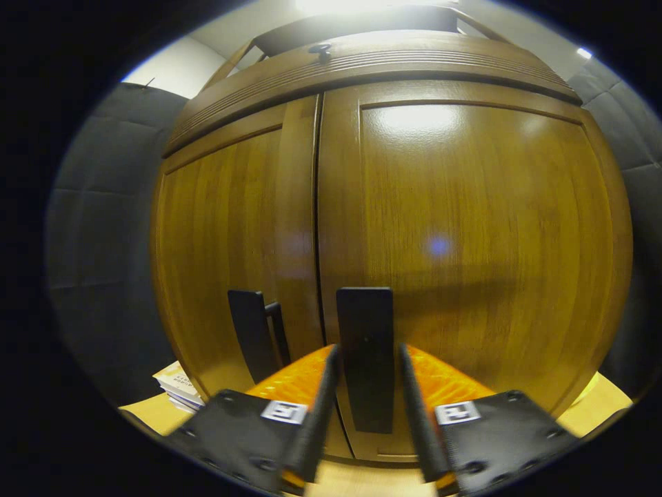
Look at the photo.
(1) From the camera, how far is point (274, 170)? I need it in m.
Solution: Approximately 0.17 meters.
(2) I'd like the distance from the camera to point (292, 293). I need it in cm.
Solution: Approximately 16 centimeters.
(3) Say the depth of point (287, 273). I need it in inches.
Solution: Approximately 6 inches.
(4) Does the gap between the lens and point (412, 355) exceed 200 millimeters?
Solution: No.
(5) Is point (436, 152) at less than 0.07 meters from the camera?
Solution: No.
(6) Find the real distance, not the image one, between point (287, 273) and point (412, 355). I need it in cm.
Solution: Approximately 11 centimeters.
